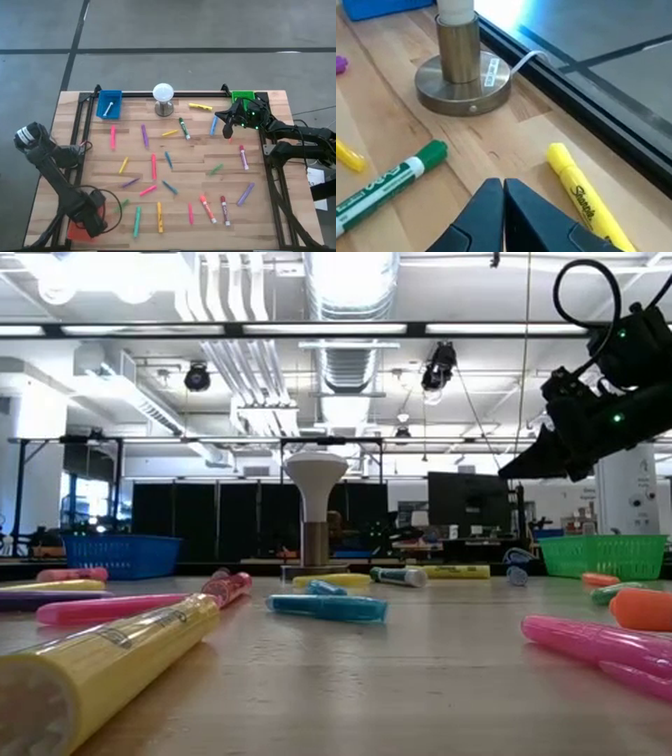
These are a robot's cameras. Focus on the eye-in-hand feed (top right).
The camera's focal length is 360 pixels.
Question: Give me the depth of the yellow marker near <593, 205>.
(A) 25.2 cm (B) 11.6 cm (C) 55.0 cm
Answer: (A) 25.2 cm

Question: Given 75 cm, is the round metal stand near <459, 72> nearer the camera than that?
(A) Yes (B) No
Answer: (A) Yes

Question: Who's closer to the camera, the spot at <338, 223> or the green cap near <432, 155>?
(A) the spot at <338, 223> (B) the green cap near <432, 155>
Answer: (A) the spot at <338, 223>

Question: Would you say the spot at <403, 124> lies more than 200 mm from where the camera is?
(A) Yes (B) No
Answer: (A) Yes

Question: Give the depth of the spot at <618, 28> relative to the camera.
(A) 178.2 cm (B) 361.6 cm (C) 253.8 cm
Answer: (C) 253.8 cm

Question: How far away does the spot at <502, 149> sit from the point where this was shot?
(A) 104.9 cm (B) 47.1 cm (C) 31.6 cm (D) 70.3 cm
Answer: (C) 31.6 cm

